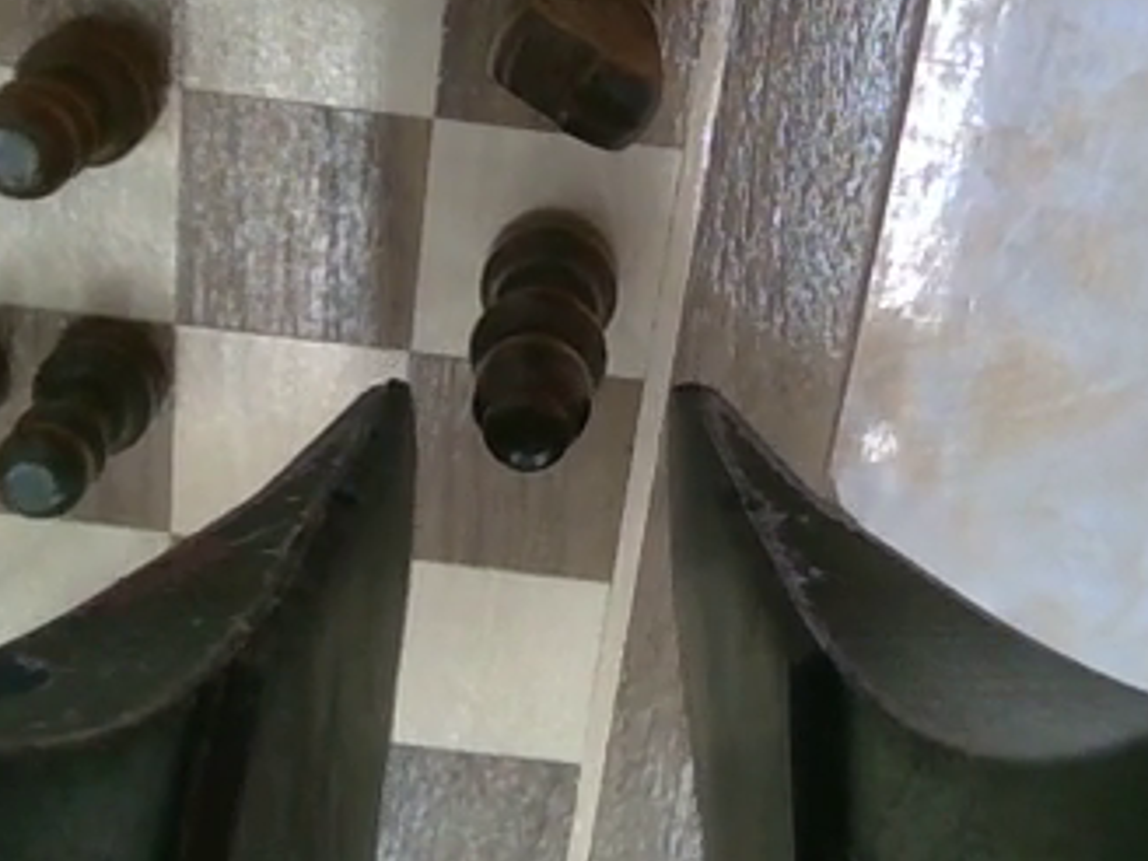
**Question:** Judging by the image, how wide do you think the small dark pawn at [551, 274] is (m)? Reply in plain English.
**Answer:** About 0.014 meters across.

